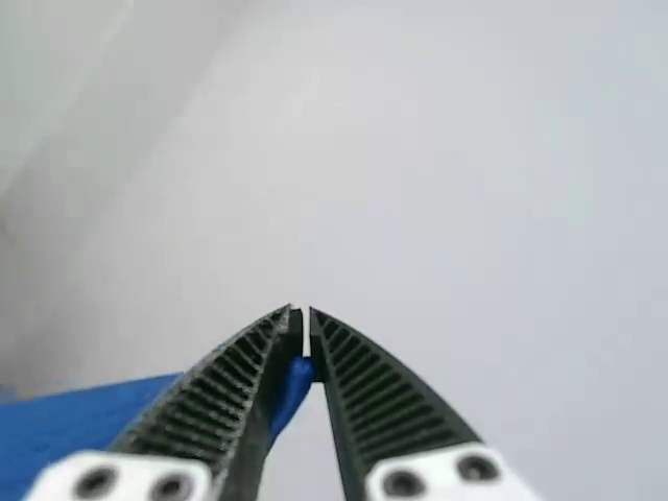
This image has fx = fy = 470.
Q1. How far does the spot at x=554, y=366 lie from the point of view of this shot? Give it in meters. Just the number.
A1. 0.419

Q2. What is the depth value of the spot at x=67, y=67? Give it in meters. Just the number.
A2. 0.717

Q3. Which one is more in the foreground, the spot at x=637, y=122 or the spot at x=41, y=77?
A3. spot at x=637, y=122

